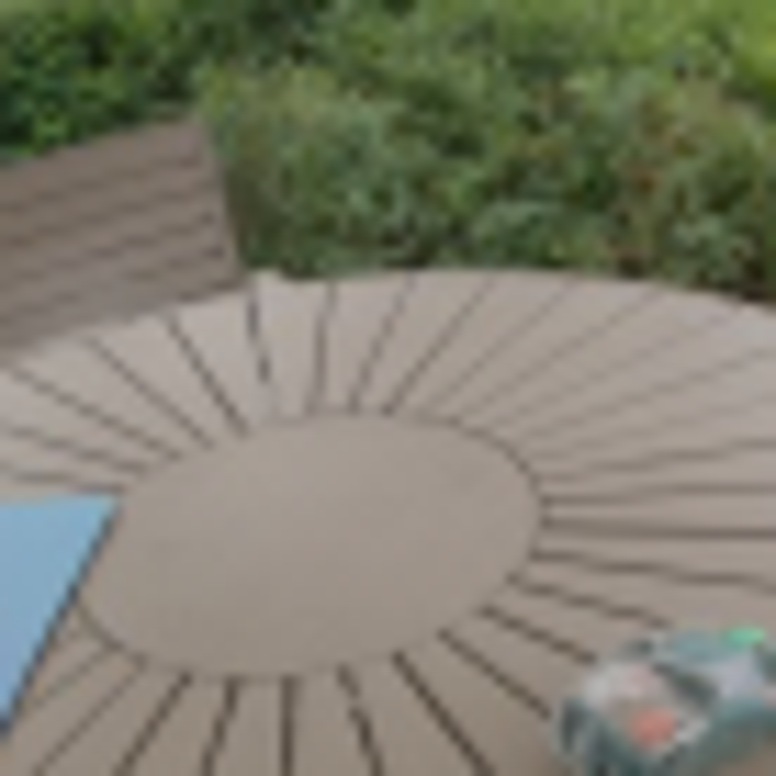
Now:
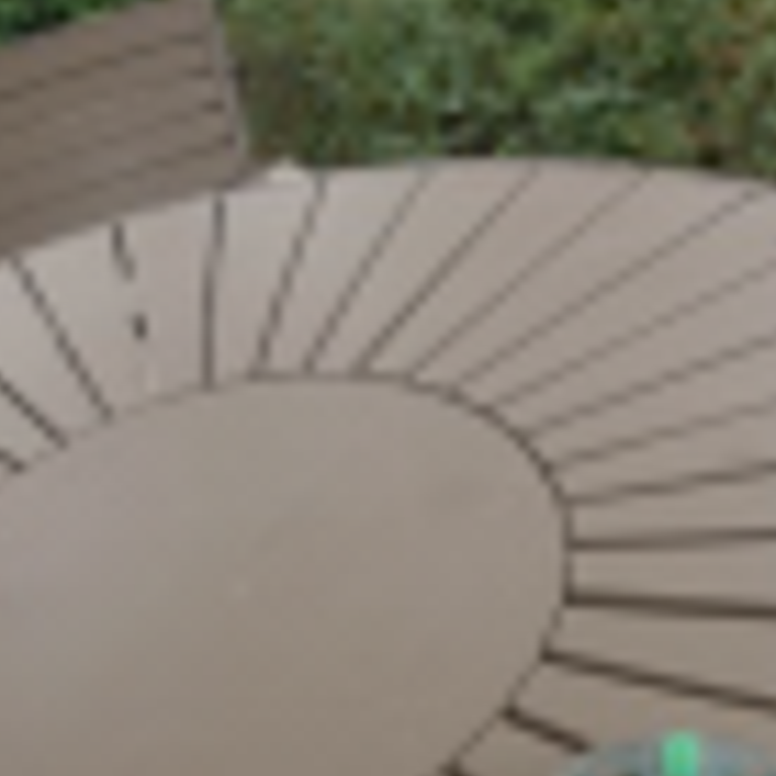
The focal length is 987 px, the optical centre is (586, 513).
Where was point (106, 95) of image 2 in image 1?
[115, 206]
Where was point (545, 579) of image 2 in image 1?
[532, 518]
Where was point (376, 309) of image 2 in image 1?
[394, 372]
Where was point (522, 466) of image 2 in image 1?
[511, 461]
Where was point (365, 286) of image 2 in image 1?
[382, 357]
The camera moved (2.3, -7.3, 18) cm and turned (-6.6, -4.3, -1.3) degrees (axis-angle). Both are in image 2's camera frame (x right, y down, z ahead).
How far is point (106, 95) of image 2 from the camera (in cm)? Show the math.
In image 1: (115, 206)
Lens distortion: too large to triangulate
Depth by eye: about 94.4 cm
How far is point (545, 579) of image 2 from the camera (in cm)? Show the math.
In image 1: (532, 518)
Lens distortion: small
Without the rotation = (532, 518) rotated by (6.6, 4.3, 1.3) degrees = (607, 403)
Parallax in y = 403 - 579 = -176 px
Pixels from centre = 403 - 513 = -110 px
Depth = (focal length * move down - pixels from centre * move ahead) / parallax = (987 * (-7.3) - (-110) * 18) / (-176) = (-7205.1 - (-1980)) / (-176) = -5225.1 / (-176) = 29.7 cm
